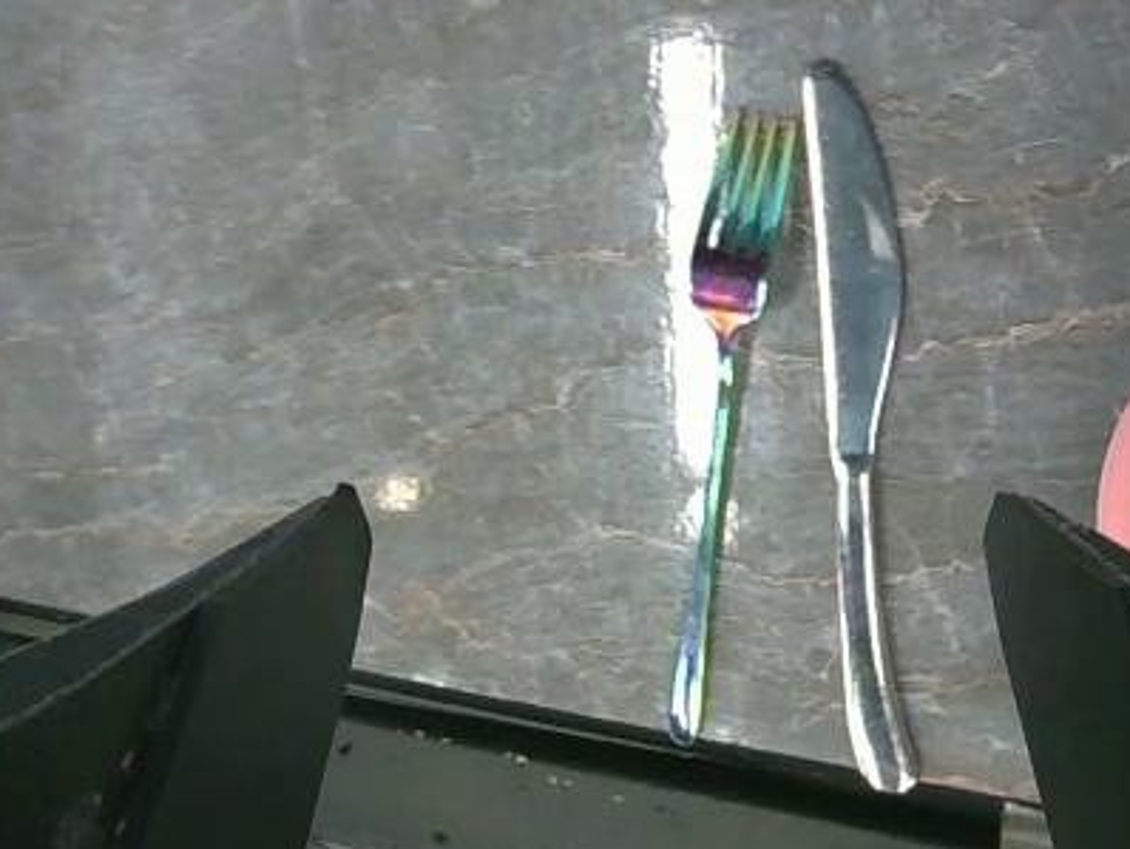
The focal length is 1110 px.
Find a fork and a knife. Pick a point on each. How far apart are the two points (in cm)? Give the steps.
Fork: pixel (745, 205), depth ≈ 31.0 cm
Knife: pixel (853, 200), depth ≈ 30.4 cm
Gap in the image plane ≈ 2.9 cm
Depth gap = 31.0 − 30.4 = 0.6 cm
Total distance = √(gap in the image plane² + depth gap²) = √(2.9² + 0.6²) = 3.0 cm
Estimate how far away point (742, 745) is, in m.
0.375
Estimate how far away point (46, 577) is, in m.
0.474
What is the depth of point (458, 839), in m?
0.429
